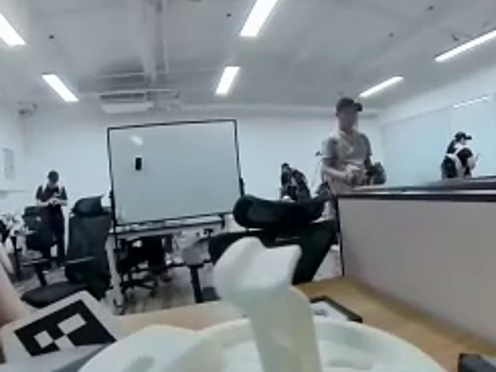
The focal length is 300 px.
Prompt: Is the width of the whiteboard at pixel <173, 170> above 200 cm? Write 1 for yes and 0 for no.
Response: 0

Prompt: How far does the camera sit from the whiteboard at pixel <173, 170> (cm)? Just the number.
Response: 272.6

